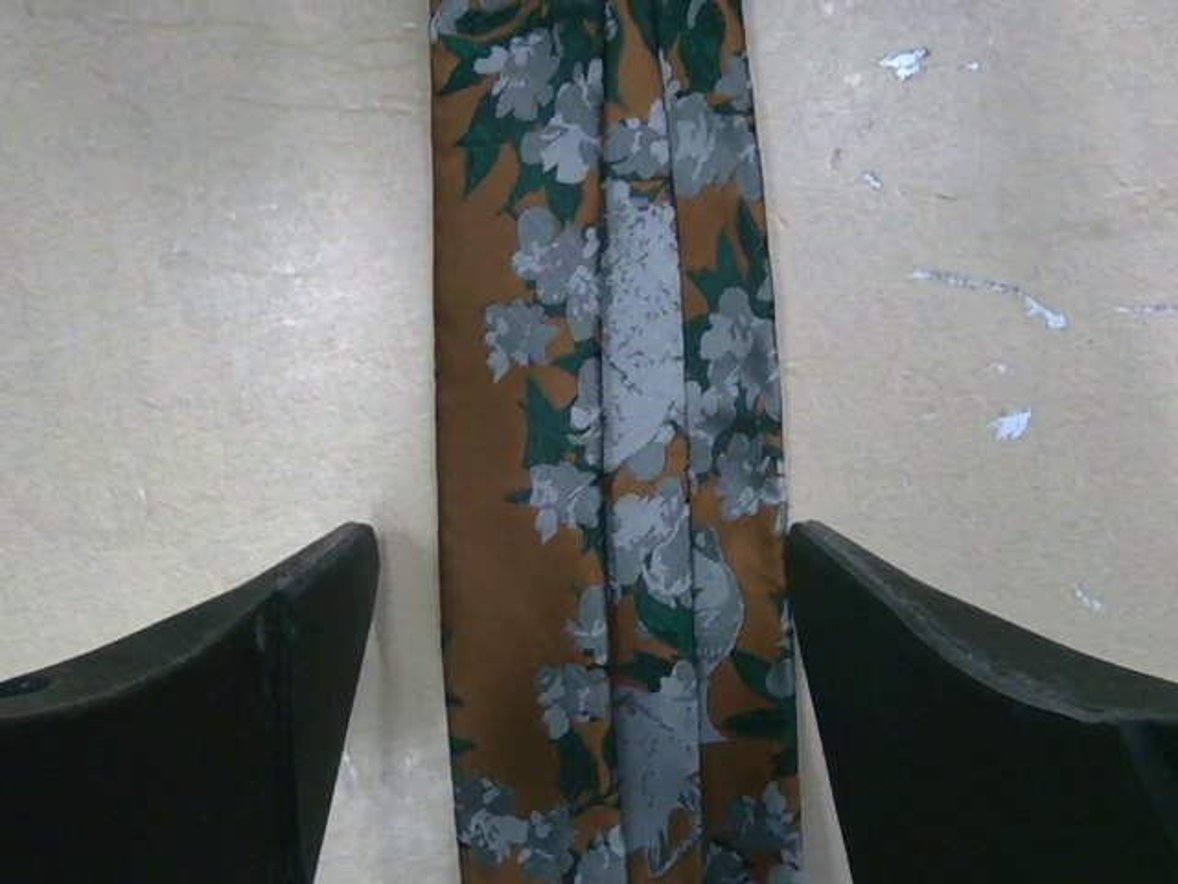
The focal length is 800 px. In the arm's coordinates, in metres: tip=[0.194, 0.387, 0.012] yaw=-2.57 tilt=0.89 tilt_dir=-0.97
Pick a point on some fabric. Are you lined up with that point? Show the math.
Fabric: at (621, 676)
Going straight down, the gripper lands at: (580, 536)
Gap right in the picture ~ 0.008 m
Gap up in the picture ~ -0.025 m
Picture right, in the arm's axes = (cos(yaw), sin(yaw)) = (cos(-2.57), sin(-2.57)) = (-0.841, -0.541)
Picture up, in the arm's axes = (-sin(yaw), cos(yaw)) = (0.541, -0.841)
Move = gap right * picture right + gap up * picture up = 0.008 * (-0.841, -0.541) + (-0.025) * (0.541, -0.841) = (-0.020, 0.017) m
New position = tip + move = (0.194, 0.387) + (-0.020, 0.017) = (0.174, 0.404) m
Length of the move = sqrt((-0.020)**2 + 0.017**2) = 0.026 m
Lined up (within 0.02 m)? 0.026 >= 0.02, so no
